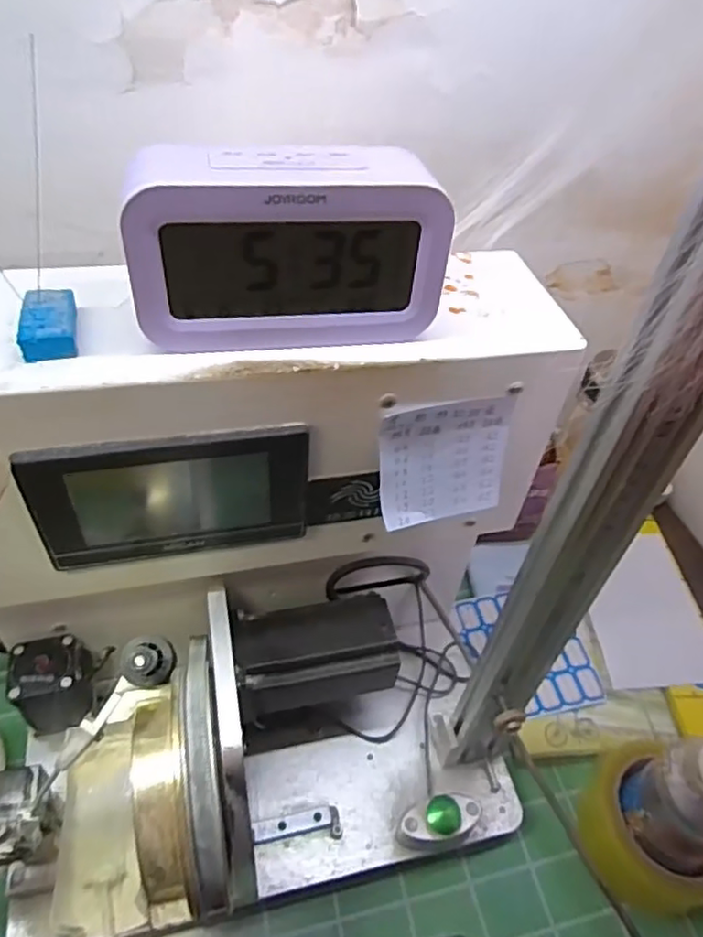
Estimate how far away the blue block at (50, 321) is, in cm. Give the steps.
Edge pixels: (44, 288), (44, 361)
True size ≈ 3.3 cm
Apparent size = 361 − 288 = 73 px
Focal length ≈ 640 px
Distance = focal length × true size ÷ apparent size = 640 × 3.3 ÷ 73 = 28.9 cm
